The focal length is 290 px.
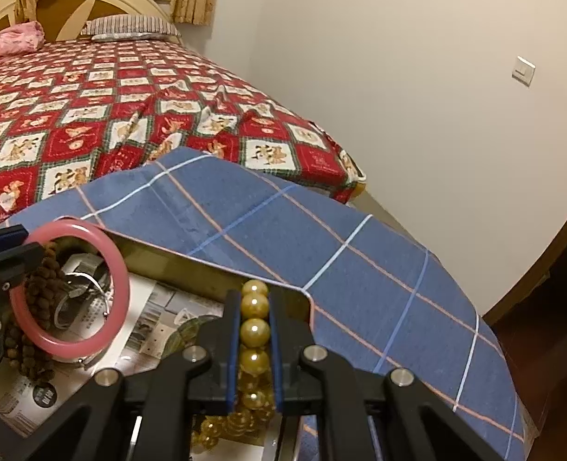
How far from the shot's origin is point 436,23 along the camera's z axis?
88.1 centimetres

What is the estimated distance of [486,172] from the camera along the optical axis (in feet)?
3.040

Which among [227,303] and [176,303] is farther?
[176,303]

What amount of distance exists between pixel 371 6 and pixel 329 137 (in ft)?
3.775

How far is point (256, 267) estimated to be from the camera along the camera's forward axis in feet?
0.815

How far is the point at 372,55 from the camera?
1220 millimetres

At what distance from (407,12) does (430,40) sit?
0.199 meters

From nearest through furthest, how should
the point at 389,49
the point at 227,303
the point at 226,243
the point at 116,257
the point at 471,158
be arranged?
1. the point at 227,303
2. the point at 116,257
3. the point at 226,243
4. the point at 471,158
5. the point at 389,49

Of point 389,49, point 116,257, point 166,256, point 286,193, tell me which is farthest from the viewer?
point 389,49

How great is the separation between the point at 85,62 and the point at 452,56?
4.832ft

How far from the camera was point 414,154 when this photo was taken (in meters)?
1.202

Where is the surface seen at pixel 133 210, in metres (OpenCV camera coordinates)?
(-0.143, -0.019, 0.246)

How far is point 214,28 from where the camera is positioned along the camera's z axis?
5.874 ft

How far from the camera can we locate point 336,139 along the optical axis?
157.7cm

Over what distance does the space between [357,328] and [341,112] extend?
1.504 meters

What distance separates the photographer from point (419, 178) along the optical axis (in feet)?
3.981

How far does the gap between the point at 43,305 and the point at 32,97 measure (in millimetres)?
633

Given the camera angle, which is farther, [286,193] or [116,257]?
[286,193]

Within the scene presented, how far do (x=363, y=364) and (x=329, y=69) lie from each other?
1667 mm

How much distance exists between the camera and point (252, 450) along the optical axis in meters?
0.134

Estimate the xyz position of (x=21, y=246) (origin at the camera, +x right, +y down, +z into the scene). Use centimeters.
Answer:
(-13.5, 0.9, 10.1)

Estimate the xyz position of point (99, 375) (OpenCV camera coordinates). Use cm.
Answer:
(-4.9, 4.1, 5.9)

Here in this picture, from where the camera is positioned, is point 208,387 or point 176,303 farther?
point 176,303
